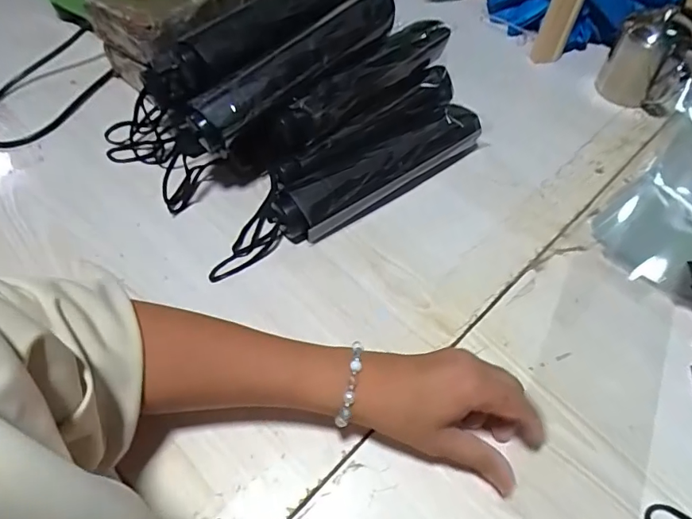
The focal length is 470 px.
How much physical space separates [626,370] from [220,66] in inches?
17.50

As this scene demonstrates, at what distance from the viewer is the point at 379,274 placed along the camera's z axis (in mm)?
435

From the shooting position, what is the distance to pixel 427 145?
0.492 meters

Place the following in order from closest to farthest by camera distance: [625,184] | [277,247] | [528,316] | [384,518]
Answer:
[384,518] → [528,316] → [277,247] → [625,184]

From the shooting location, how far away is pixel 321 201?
444 mm

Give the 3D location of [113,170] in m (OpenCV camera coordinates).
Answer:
(-0.254, -0.097, 0.515)

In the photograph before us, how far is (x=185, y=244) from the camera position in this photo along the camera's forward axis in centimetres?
45.2

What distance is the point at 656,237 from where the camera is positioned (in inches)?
18.15

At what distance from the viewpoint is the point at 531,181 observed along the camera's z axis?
1.673ft

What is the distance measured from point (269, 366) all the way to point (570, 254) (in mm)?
310

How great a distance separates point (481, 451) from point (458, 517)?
53 millimetres

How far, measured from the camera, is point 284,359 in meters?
0.326

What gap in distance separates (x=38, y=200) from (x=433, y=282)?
406 millimetres

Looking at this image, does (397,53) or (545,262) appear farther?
(397,53)

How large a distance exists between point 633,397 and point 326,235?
11.55 inches

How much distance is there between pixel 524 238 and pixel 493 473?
0.754ft

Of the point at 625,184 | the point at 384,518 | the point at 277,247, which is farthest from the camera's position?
the point at 625,184

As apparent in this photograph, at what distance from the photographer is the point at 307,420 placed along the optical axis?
363 mm

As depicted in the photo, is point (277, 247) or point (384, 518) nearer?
point (384, 518)

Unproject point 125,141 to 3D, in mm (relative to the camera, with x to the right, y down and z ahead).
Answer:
(-246, -132, 528)

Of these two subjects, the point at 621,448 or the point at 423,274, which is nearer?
the point at 621,448

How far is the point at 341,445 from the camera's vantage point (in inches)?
13.90

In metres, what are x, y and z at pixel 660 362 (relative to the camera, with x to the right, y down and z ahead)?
(0.262, 0.086, 0.395)
